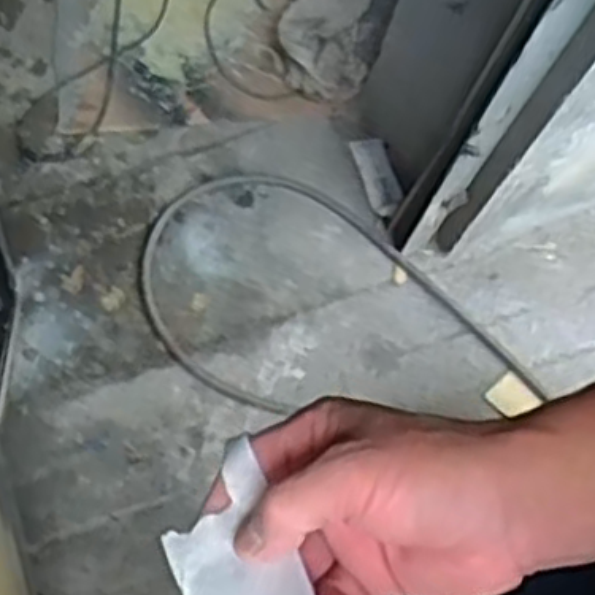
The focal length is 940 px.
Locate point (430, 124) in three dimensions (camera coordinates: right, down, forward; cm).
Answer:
(18.1, -23.7, 129.4)

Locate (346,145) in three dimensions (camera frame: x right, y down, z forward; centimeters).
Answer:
(7.4, -23.1, 142.7)

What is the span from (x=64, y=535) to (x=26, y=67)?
678 mm

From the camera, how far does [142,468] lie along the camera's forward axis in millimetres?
1242

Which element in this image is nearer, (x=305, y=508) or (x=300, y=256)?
(x=305, y=508)

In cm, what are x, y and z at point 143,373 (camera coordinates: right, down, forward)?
(-20.6, 10.1, 126.6)

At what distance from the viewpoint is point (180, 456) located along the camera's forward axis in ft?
4.119

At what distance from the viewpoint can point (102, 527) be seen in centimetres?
121.3

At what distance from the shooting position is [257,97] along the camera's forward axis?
1.411 metres

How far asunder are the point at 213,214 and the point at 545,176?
44.7cm

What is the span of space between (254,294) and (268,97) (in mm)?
312

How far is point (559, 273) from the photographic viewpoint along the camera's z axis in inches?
56.38

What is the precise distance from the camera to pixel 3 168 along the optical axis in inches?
51.53

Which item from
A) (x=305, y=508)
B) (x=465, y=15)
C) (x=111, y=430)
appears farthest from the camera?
(x=111, y=430)

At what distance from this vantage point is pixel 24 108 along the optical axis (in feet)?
4.403

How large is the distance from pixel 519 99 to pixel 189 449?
60.5cm

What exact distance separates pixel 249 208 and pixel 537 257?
42.4cm

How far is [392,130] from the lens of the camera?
137.3cm

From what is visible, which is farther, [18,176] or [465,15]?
[18,176]

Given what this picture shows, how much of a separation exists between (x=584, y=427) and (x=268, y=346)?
94.6 cm

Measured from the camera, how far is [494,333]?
54.18 inches

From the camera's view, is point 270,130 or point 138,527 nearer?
point 138,527

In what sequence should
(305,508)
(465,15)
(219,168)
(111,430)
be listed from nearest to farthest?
(305,508), (465,15), (111,430), (219,168)
